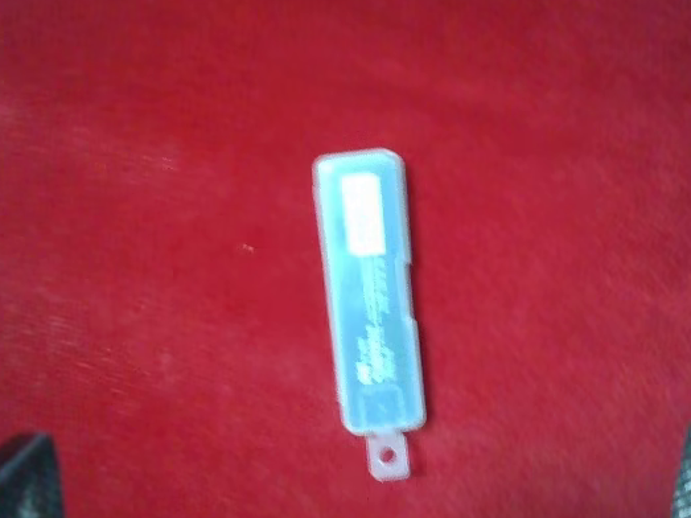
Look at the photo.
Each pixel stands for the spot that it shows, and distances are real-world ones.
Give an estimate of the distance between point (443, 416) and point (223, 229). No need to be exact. ~5 inches
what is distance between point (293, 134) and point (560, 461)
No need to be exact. ~8 inches
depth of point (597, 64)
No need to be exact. ~14 inches
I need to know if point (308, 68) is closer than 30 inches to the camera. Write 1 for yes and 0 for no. 1
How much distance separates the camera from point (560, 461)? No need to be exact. ~15 inches
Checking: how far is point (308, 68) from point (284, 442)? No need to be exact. ~7 inches
